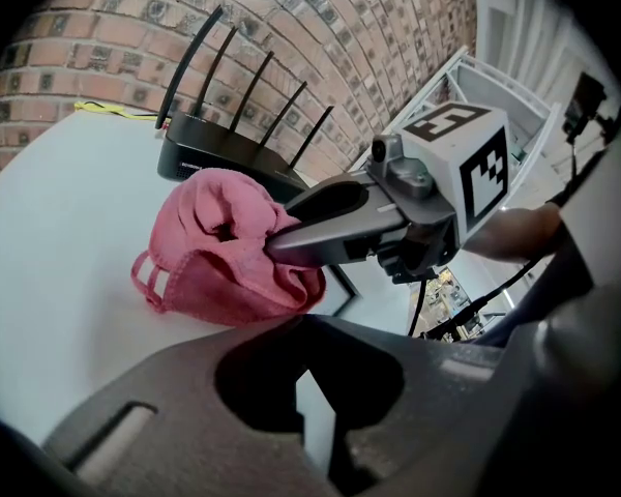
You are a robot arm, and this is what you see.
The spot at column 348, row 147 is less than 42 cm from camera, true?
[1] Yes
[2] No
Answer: [2] No
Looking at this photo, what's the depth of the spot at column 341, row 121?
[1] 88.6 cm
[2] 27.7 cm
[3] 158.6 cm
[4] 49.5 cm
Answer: [4] 49.5 cm
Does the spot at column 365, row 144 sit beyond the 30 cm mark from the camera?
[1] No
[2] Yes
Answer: [2] Yes
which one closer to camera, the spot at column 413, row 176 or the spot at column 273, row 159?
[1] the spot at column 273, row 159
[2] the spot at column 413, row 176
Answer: [2] the spot at column 413, row 176
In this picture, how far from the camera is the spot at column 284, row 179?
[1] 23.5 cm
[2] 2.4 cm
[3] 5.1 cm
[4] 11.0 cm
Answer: [1] 23.5 cm
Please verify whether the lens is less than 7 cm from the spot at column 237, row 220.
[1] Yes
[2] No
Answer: [2] No
